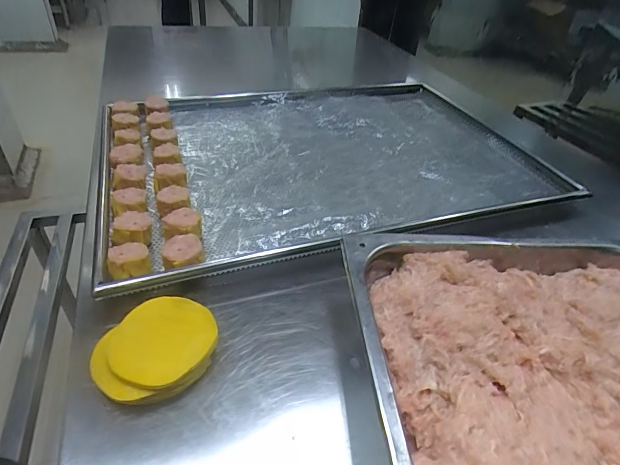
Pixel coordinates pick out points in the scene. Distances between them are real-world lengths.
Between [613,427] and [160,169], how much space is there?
0.511 meters

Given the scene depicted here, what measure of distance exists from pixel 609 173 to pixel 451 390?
1.284 metres

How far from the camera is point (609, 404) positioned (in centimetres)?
27.8

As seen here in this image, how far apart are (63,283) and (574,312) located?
1.126 metres

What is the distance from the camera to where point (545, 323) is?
0.327 m

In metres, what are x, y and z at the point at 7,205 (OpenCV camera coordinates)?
(-1.282, -0.113, 1.646)

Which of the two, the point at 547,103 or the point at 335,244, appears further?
the point at 547,103

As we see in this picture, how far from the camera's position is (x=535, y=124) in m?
1.535

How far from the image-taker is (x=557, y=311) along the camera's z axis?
1.095ft

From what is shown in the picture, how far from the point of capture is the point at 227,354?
0.329 metres

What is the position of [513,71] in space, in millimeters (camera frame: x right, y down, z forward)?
(822, -650, 1565)

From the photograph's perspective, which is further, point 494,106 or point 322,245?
point 494,106

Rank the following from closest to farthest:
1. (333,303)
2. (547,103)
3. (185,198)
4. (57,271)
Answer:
(333,303)
(185,198)
(57,271)
(547,103)

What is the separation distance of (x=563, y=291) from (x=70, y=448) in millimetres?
408

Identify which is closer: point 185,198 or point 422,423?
point 422,423

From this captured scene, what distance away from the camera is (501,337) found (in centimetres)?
30.5

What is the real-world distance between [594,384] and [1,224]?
82.75 inches

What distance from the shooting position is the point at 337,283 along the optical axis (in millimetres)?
420

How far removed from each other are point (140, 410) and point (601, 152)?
1.535 metres

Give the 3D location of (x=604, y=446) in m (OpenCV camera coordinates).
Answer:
(0.194, 0.141, 0.256)

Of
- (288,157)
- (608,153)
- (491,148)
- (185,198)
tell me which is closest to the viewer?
(185,198)

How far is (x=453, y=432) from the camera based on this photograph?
0.823 feet

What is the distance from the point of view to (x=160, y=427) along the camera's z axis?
28.0 centimetres
